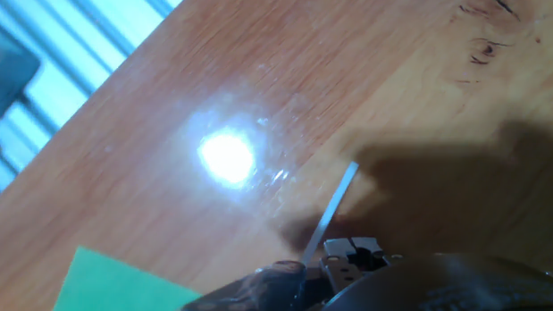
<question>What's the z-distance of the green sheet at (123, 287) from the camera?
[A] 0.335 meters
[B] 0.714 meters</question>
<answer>A</answer>
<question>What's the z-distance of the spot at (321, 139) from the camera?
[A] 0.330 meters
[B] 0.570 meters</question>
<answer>A</answer>
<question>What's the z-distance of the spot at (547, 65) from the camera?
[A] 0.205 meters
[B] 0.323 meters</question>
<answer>B</answer>
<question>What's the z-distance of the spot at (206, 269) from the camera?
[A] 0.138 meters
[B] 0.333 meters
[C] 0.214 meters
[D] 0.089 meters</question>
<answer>B</answer>
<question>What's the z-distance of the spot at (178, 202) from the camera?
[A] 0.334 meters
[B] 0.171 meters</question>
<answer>A</answer>
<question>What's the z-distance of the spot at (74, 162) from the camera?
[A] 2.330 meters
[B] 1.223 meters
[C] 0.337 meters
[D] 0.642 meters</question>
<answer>C</answer>
